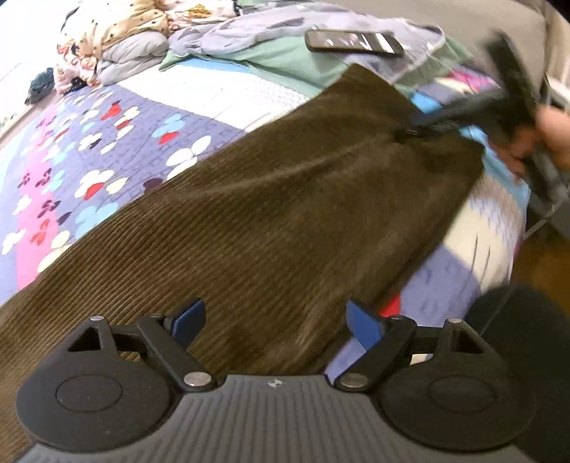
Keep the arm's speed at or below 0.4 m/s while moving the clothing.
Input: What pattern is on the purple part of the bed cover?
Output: Small flowers in several colours
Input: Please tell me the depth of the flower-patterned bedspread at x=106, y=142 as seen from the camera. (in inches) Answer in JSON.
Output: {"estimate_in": 16.4}
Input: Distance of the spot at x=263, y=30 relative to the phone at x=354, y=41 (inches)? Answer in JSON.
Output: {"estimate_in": 8.7}
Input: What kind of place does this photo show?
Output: It shows a bed with a colourful cover and some cloth items lying on it.
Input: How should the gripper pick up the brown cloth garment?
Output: Pinch a fold of the fabric gently and lift it slowly so it doesn't snag or drag other things along.
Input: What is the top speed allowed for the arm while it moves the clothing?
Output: The arm may move at up to 0.4 m/s.
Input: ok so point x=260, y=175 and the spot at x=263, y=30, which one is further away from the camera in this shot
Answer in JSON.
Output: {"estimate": "spot at x=263, y=30"}
